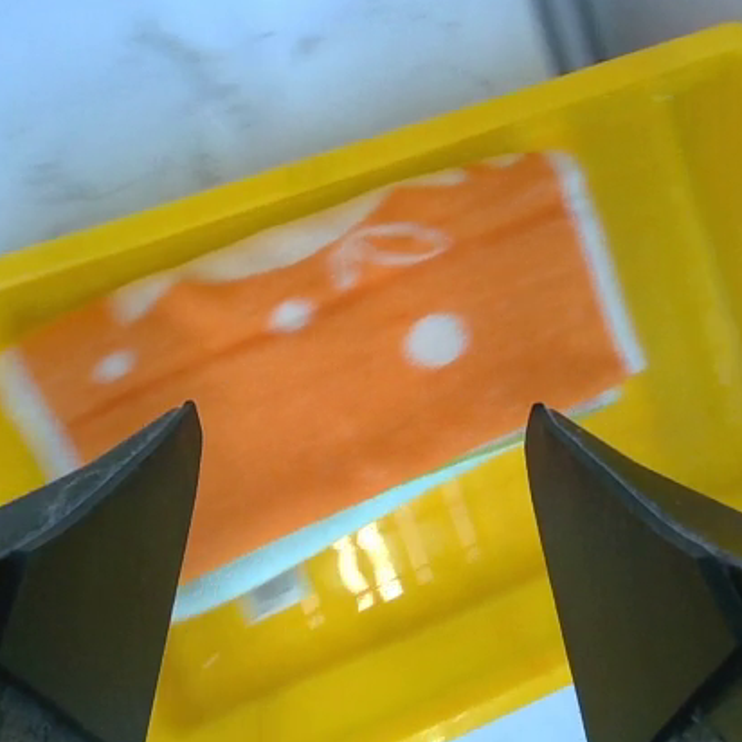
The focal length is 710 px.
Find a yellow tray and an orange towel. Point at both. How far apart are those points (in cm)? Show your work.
Yellow tray: at (422, 633), depth ≈ 34.6 cm
Orange towel: at (379, 335), depth ≈ 29.6 cm
Difference across the image ≈ 14.9 cm
Depth difference = 34.6 − 29.6 = 5.0 cm
Straight-line distance = √(difference across the image² + depth difference²) = √(14.9² + 5.0²) = 15.7 cm
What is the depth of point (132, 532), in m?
0.107
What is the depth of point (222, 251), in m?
0.288
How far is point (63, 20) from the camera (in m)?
0.303
